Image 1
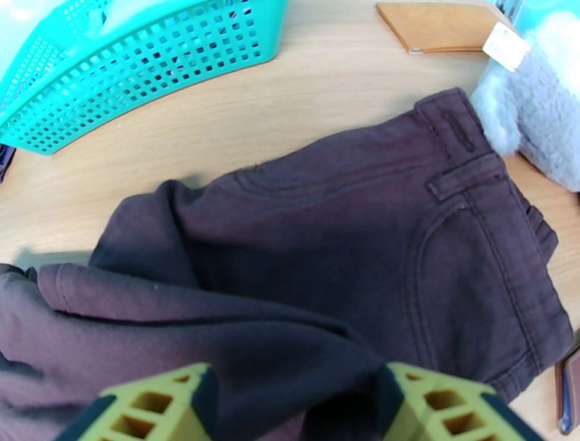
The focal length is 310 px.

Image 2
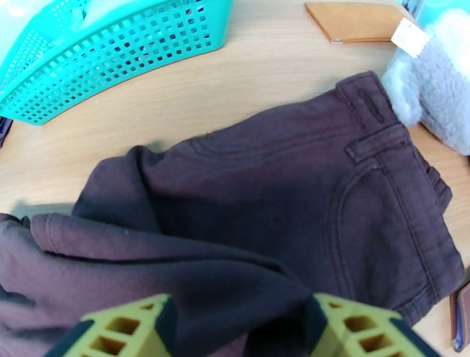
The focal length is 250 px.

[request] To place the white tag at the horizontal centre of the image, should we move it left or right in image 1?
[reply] Left
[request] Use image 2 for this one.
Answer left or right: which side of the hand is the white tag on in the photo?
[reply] Right
